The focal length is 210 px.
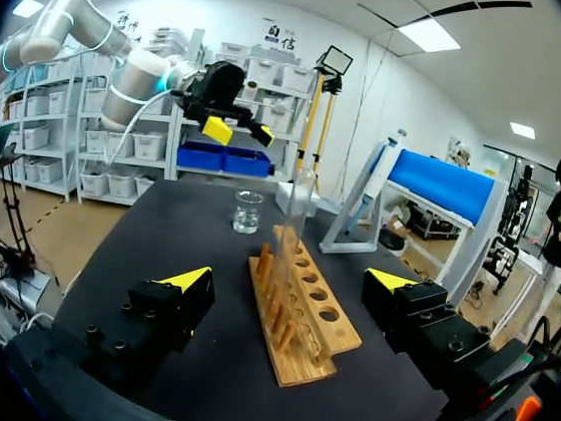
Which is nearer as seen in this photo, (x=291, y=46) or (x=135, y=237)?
(x=135, y=237)

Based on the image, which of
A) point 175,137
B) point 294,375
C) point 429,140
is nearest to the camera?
point 294,375

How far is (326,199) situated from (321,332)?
57.9 centimetres

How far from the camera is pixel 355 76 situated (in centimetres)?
220.3

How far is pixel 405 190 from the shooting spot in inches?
70.15

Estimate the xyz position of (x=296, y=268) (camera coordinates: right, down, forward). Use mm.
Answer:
(19, 73, 261)

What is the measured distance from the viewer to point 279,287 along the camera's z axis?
0.801 ft

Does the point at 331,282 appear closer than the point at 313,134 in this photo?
Yes

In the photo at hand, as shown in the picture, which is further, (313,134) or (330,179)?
(330,179)

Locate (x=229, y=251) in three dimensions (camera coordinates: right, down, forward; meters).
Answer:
(-0.101, 0.081, 0.409)

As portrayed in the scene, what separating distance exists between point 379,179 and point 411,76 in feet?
11.12

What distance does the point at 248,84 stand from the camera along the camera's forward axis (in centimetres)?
145.1

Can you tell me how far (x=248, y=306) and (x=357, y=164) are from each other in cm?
277.7

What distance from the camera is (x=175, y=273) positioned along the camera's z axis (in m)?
0.31

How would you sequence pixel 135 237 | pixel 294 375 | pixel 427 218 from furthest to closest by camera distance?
pixel 427 218, pixel 135 237, pixel 294 375

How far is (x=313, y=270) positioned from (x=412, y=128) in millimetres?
3466

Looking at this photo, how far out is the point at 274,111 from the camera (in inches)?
67.13

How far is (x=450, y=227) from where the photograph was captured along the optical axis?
272.2 centimetres

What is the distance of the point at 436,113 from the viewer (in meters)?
2.70

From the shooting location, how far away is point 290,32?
1.82m

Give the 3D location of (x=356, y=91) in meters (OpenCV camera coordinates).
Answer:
(0.969, -1.523, 2.292)

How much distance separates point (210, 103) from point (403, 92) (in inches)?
129.73

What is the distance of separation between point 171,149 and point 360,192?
1.74 meters
